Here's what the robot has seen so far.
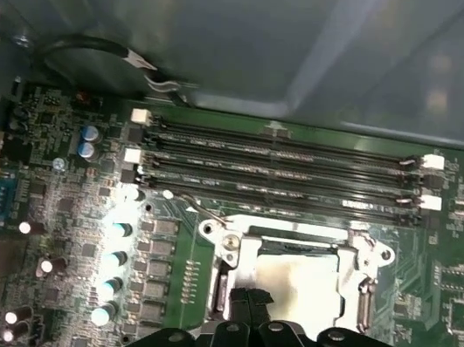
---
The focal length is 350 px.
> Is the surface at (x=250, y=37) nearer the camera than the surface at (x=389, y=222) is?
yep
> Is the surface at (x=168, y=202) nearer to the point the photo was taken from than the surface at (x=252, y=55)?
nope
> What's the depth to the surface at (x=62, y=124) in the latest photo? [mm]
182 mm
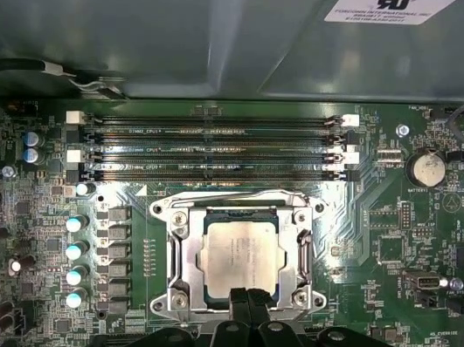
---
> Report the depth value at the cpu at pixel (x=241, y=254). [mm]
194 mm
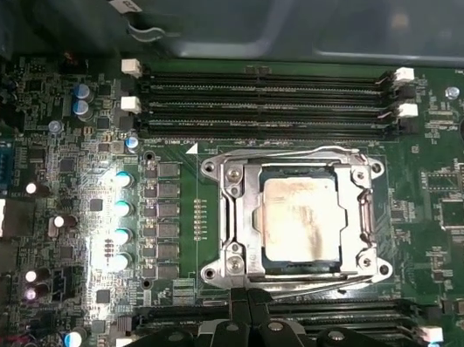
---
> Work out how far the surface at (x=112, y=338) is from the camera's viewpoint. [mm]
169 mm
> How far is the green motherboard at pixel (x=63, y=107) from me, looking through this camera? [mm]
184 mm
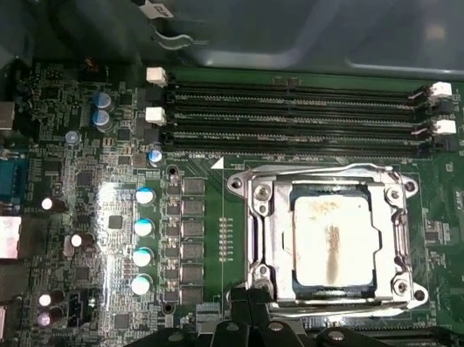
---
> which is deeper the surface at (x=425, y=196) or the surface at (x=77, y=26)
the surface at (x=425, y=196)
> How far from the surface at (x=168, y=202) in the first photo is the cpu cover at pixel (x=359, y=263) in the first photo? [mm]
102 mm
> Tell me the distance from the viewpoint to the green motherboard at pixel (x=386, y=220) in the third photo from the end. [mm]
210 mm
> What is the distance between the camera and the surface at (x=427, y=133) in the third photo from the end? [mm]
212 mm
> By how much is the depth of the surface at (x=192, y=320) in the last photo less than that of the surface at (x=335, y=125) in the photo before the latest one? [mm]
33 mm
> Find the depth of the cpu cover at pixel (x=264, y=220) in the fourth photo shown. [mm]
170 mm
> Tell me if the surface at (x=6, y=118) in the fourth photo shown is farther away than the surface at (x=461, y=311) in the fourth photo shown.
nope
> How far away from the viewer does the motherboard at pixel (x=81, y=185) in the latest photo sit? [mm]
168 mm
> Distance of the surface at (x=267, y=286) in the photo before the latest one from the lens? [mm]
180 mm
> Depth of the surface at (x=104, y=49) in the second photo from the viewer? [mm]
134 mm
